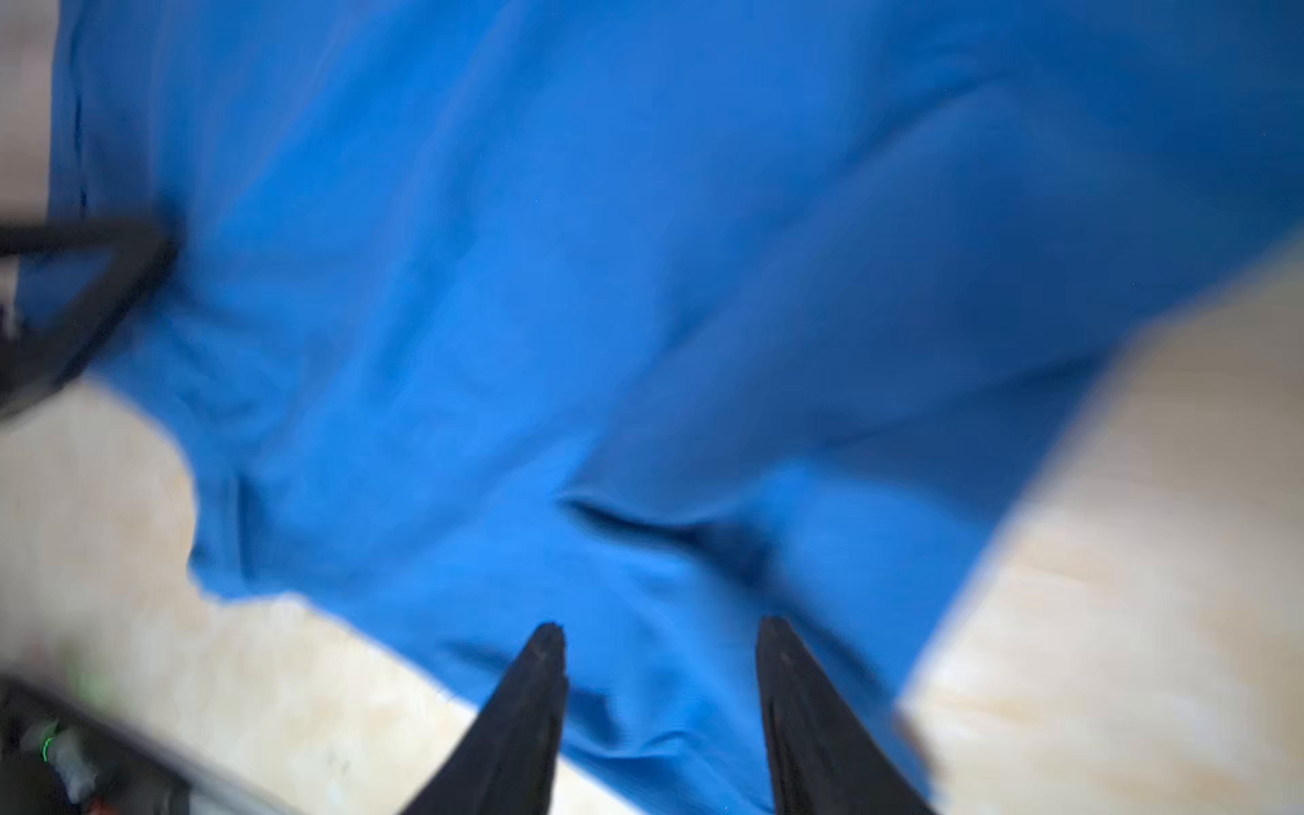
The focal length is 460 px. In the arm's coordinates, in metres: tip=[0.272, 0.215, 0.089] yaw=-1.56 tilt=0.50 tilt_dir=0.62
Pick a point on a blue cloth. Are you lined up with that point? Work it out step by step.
Blue cloth: at (631, 329)
Where the gripper would land: (715, 536)
Gap right in the image ≈ -0.028 m
Gap up in the image ≈ 0.069 m
Image right, in the arm's axes = (cos(yaw), sin(yaw)) = (cos(-1.56), sin(-1.56)) = (0.011, -1.000)
Image up, in the arm's axes = (-sin(yaw), cos(yaw)) = (1.000, 0.011)
Move = gap right × image right + gap up × image up = -0.028 × (0.011, -1.000) + 0.069 × (1.000, 0.011) = (0.069, 0.029) m
Goal = tip + move = (0.272, 0.215) + (0.069, 0.029) = (0.341, 0.244) m
Length of the move = √(0.069² + 0.029²) = 0.075 m
Lined up (within 0.02 m)? 0.075 ≥ 0.02, so no
